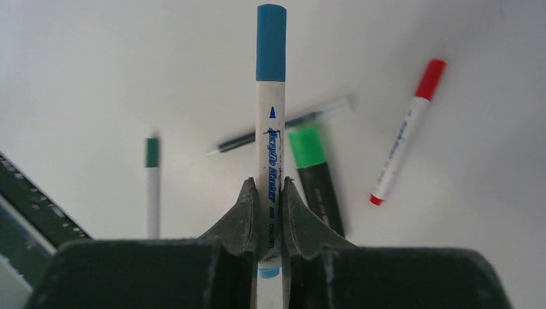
Q1. what depth is point [276, 284] at
Use a full sentence.
A1. Judging by eye, point [276, 284] is 0.273 meters from the camera.

Q2. farther from camera: point [454, 96] than point [163, 15]? Write 1 for yes and 0 for no.
A2. 0

Q3. nearer the camera? point [147, 170] or point [378, 132]
Use a full sentence.
A3. In the comparison between point [147, 170] and point [378, 132], the closer to the camera is point [378, 132].

Q4. point [357, 103] further than 0.19 meters from cam
Write 1 for yes and 0 for no.
A4. 1

